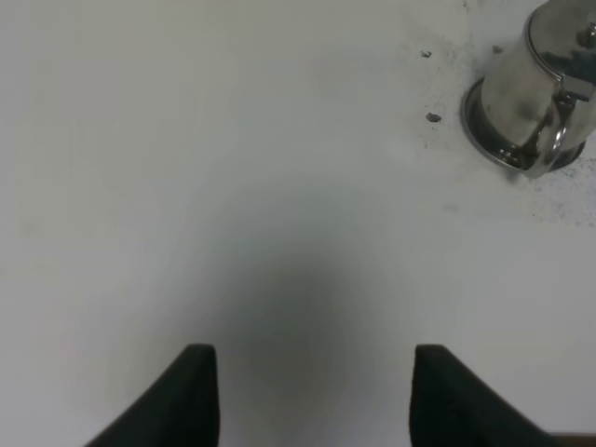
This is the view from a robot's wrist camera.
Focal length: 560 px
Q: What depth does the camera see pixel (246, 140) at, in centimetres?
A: 42 centimetres
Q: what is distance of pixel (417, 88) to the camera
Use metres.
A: 0.46 metres
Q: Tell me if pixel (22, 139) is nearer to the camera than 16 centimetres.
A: No
